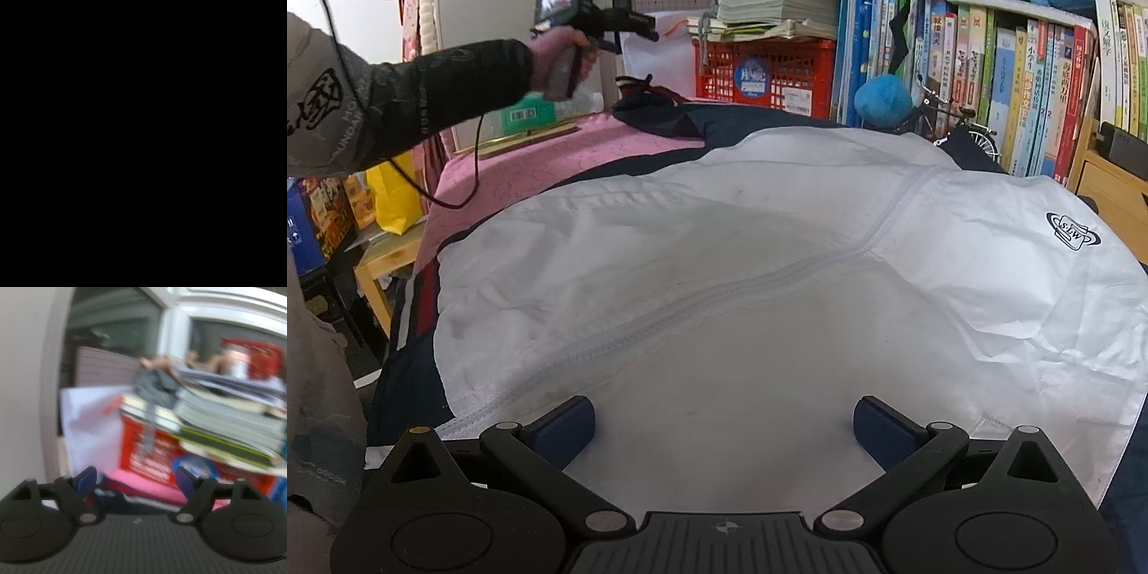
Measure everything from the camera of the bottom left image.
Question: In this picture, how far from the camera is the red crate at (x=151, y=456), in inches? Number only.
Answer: 15.1

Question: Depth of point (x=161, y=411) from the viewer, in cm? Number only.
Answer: 32.9

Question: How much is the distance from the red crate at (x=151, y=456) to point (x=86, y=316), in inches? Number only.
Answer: 13.1

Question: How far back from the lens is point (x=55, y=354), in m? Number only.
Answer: 0.193

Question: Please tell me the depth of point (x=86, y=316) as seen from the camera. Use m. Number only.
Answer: 0.231

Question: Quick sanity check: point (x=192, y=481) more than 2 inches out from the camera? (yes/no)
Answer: yes

